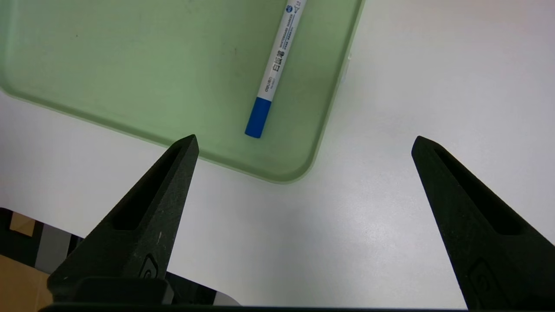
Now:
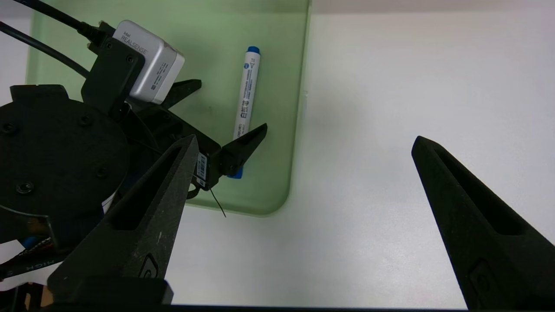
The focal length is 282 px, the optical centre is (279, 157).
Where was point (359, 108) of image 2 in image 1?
[406, 83]
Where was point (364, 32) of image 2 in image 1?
out of view
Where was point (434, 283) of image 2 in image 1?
[440, 272]
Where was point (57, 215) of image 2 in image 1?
moved
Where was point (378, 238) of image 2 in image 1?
[395, 222]
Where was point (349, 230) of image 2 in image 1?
[367, 210]
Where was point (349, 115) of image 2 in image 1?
[393, 89]
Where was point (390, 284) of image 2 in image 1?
[396, 267]
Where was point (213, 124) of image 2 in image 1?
[237, 71]
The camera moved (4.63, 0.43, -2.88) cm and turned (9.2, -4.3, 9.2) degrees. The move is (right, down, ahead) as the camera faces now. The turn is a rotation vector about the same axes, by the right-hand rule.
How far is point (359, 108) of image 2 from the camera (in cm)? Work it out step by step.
Same point in image 1: (406, 83)
Lens distortion: small
Corrected for the turn = (406, 83) rotated by (-9.2, 4.3, -9.2) degrees = (417, 107)
Shift in x = 417 - 359 = 58 px
Pixels from centre = 417 - 279 = 138 px
Depth = (focal length · move right - pixels from centre · move ahead) / shift = (282 · 4.63 - 138 · (-2.88)) / 58 = (1305.66 - (-397.44)) / 58 = 1703.1 / 58 = 29.4 cm
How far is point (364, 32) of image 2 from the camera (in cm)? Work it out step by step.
Same point in image 1: out of view, so can't triangulate
Estimated depth ≈ 29.4 cm
